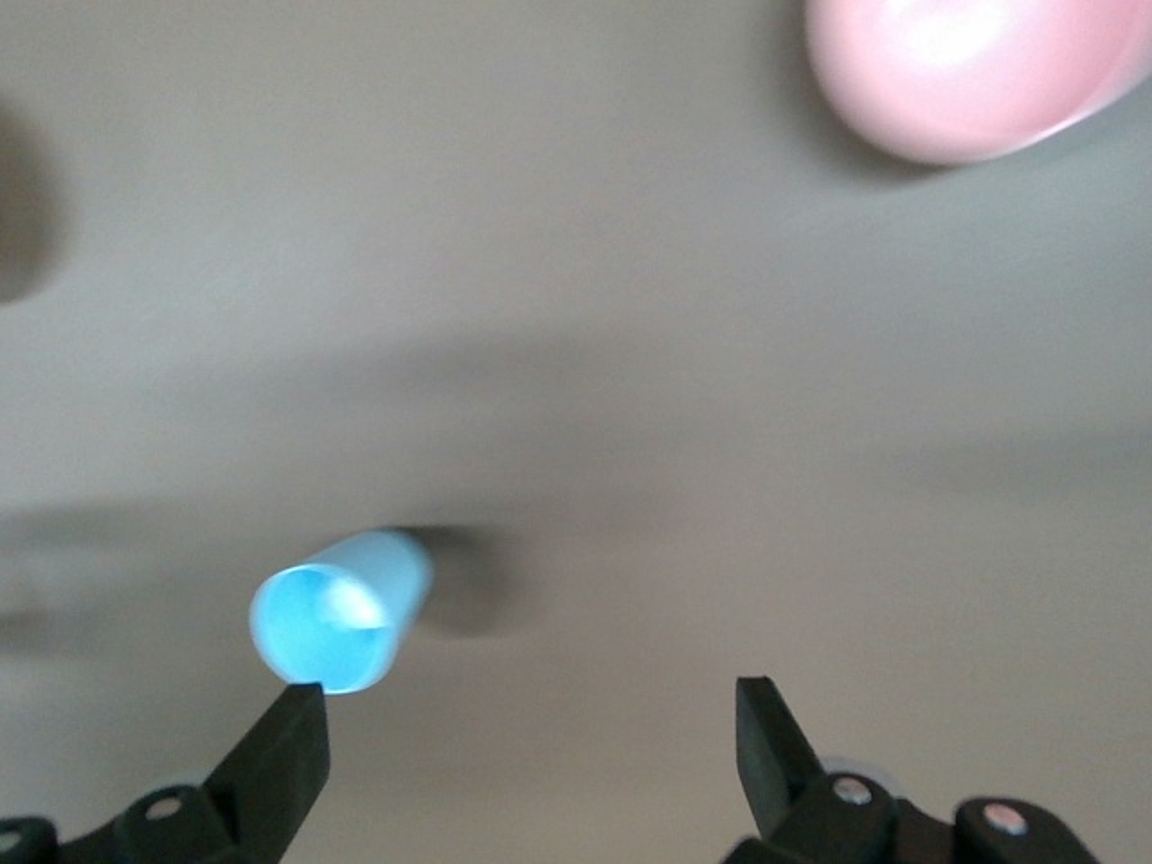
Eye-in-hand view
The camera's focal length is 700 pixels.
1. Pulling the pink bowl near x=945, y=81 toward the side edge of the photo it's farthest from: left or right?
left
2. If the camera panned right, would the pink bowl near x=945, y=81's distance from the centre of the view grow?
no
